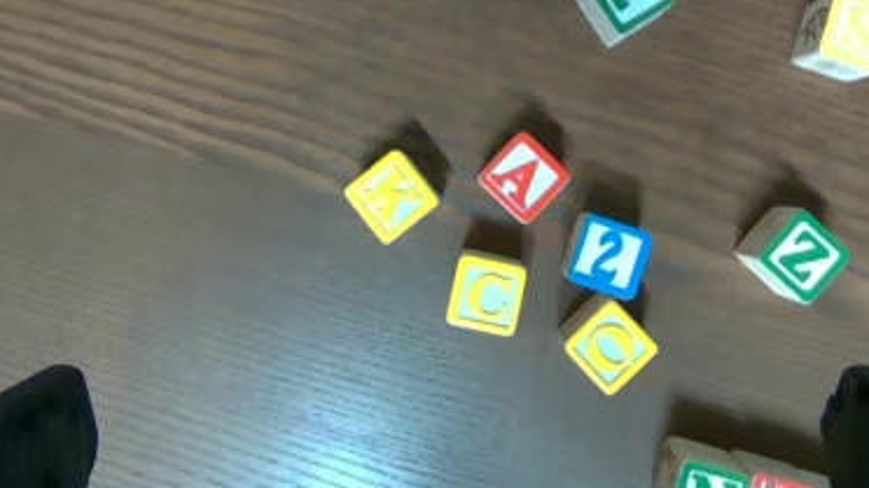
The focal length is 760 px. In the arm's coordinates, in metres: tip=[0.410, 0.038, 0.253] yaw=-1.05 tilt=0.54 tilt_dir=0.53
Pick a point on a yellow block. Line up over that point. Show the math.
Yellow block: at (489, 283)
Where the gripper would land: (451, 263)
Offset right in the image ≈ 0.016 m
Offset up in the image ≈ -0.006 m
Image right, in the arm's axes = (cos(yaw), sin(yaw)) = (cos(-1.05), sin(-1.05)) = (0.498, -0.867)
Image up, in the arm's axes = (-sin(yaw), cos(yaw)) = (0.867, 0.498)
Move = offset right × image right + offset up × image up = 0.016 × (0.498, -0.867) + (-0.006) × (0.867, 0.498) = (0.003, -0.017) m
Target = tip + move = (0.410, 0.038) + (0.003, -0.017) = (0.413, 0.021) m
Distance to move = √(0.003² + (-0.017)²) = 0.017 m
Lined up already (within 0.02 m)? 0.017 < 0.02, so yes
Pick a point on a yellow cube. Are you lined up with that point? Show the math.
Yellow cube: at (391, 197)
Where the gripper would land: (451, 263)
Offset right in the image ≈ -0.026 m
Offset up in the image ≈ 0.030 m
Image right, in the arm's axes = (cos(yaw), sin(yaw)) = (cos(-1.05), sin(-1.05)) = (0.498, -0.867)
Image up, in the arm's axes = (-sin(yaw), cos(yaw)) = (0.867, 0.498)
Move = offset right × image right + offset up × image up = -0.026 × (0.498, -0.867) + 0.030 × (0.867, 0.498) = (0.013, 0.037) m
Target = tip + move = (0.410, 0.038) + (0.013, 0.037) = (0.423, 0.075) m
Distance to move = √(0.013² + 0.037²) = 0.039 m
Lined up (within 0.02 m)? 0.039 ≥ 0.02, so no
